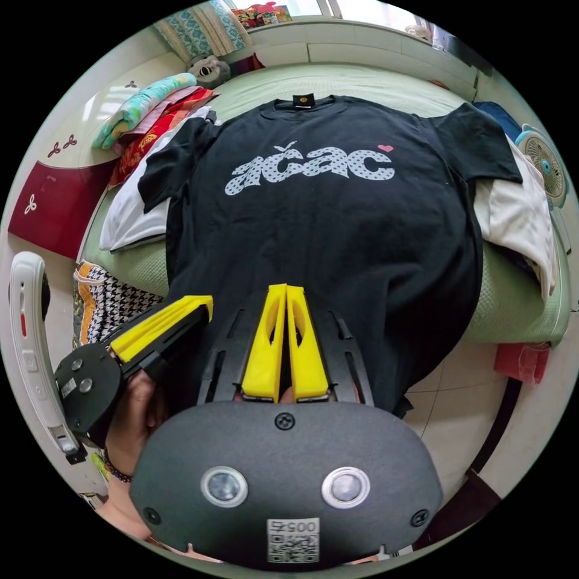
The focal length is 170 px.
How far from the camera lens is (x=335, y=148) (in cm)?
21.6

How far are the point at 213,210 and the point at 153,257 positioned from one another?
175 mm

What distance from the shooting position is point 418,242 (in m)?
0.163

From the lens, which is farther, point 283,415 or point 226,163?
point 226,163

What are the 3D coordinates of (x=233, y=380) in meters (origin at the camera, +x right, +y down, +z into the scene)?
(-0.024, 0.035, 0.061)

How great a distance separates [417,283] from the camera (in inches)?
6.17

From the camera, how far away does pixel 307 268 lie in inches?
7.61

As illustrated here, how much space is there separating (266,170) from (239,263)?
0.538ft

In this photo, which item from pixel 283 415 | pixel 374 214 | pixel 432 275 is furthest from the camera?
pixel 374 214

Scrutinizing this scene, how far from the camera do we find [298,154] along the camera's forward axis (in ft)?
0.739

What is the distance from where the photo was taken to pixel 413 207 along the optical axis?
172mm

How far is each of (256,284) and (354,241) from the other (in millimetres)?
128

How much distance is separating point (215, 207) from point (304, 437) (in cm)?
30.1

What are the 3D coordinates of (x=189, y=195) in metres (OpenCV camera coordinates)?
(-0.194, -0.185, 0.253)

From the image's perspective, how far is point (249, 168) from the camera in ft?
0.790

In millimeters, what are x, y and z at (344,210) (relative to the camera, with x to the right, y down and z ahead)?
(66, -105, 194)

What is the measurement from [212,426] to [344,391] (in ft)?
0.164

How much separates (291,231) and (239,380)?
0.184m

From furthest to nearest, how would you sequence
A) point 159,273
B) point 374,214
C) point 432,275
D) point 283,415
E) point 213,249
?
point 159,273, point 213,249, point 374,214, point 432,275, point 283,415

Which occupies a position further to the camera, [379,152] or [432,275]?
[379,152]

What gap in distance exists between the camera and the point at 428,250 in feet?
0.517

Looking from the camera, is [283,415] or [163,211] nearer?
[283,415]

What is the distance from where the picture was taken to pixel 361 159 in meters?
0.205
